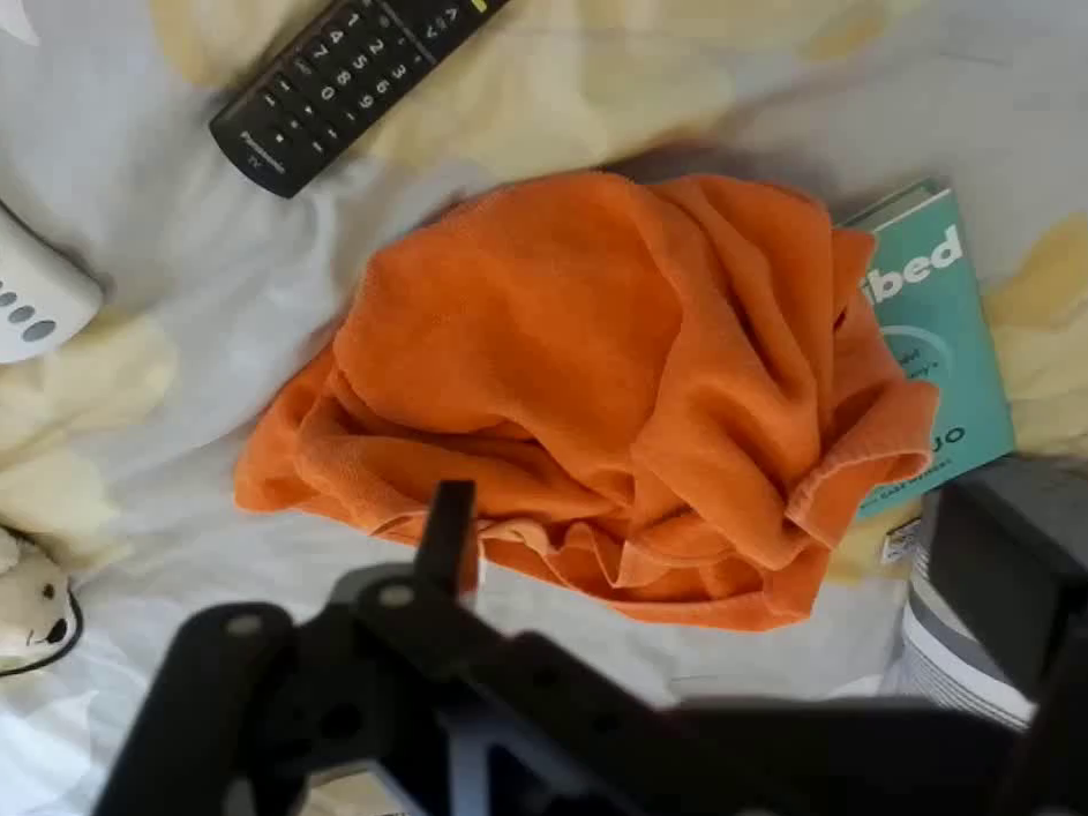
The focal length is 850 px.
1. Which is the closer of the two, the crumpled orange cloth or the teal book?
the crumpled orange cloth
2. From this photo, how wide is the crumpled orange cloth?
12.0 inches
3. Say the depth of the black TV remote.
15.5 inches
